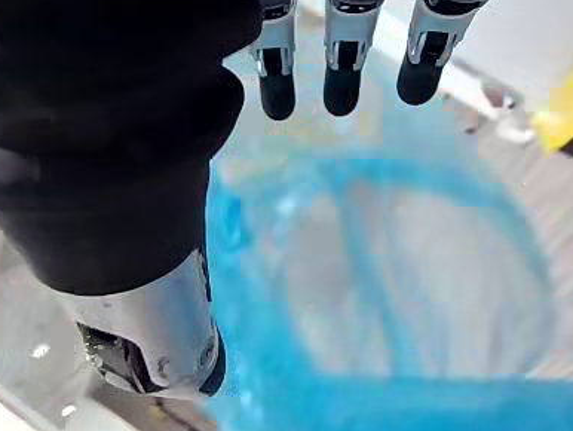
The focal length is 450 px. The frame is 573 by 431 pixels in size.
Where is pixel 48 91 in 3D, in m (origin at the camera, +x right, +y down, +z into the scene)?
(-0.049, -0.025, 0.090)

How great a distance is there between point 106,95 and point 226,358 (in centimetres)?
22.7

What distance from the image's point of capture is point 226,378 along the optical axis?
0.283 meters

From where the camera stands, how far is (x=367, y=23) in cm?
20.1

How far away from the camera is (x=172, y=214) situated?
161mm

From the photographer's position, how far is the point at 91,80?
0.294 feet

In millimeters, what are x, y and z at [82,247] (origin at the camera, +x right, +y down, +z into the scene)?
(-72, 11, 157)

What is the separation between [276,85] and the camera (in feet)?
0.763

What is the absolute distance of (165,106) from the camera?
0.356 feet

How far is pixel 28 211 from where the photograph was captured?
0.126 meters

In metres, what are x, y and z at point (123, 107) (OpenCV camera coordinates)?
(-0.037, -0.025, 0.101)

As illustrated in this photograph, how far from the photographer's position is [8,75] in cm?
6.7

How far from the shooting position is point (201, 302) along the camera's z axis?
0.725ft
